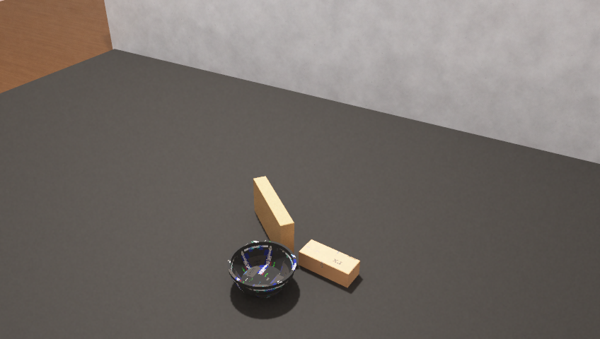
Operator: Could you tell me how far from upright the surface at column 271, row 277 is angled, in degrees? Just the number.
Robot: 90
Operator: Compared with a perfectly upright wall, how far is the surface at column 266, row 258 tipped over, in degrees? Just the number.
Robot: 30
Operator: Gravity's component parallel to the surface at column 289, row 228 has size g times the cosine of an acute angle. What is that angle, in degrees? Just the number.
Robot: 0
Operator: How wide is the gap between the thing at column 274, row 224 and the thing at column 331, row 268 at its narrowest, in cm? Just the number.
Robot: 1.6
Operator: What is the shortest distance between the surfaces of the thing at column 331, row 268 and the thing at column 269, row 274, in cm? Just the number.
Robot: 1.9
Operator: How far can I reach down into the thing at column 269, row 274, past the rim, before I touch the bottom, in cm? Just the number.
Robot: 3.3
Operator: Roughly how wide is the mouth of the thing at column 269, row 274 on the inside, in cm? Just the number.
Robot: 8.7
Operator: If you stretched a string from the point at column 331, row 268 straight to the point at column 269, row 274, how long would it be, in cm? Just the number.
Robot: 9.0
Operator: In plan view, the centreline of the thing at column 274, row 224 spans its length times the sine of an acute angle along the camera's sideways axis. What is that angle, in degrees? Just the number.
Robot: 22
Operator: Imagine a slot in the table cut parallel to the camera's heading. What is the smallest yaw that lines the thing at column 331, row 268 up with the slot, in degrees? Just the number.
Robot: 57
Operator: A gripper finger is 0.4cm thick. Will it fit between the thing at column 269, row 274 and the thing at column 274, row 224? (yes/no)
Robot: yes
